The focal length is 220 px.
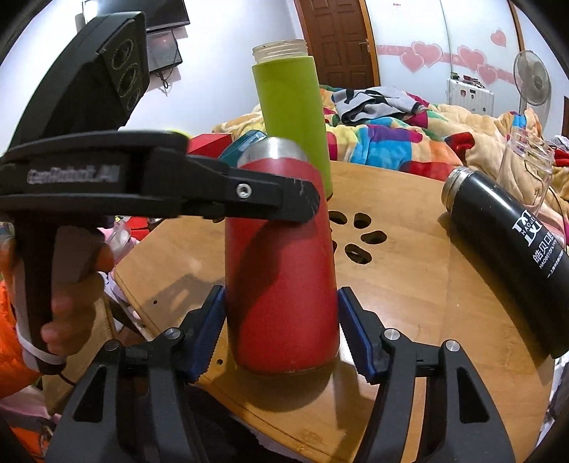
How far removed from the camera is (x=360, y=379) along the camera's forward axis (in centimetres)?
10.9

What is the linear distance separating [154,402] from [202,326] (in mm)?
42

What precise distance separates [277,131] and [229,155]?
95mm

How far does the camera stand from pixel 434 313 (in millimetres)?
125

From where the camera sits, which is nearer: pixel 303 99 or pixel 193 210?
pixel 193 210

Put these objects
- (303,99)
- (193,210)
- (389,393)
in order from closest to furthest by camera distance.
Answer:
(389,393) < (193,210) < (303,99)

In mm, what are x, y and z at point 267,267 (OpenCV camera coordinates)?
(-5, 13, 94)

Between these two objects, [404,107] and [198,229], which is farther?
[404,107]

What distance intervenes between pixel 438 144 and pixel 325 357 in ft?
1.782

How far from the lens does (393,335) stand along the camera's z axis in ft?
0.231

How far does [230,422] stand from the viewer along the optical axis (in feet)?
0.708

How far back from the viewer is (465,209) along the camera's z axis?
14.5 centimetres

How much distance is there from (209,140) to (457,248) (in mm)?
623

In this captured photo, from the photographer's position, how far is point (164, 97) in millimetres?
1050

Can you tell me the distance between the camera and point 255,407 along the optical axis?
107 millimetres

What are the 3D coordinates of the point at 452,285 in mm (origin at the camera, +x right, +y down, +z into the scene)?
(142, 40, 136)

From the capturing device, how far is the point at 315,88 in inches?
6.74
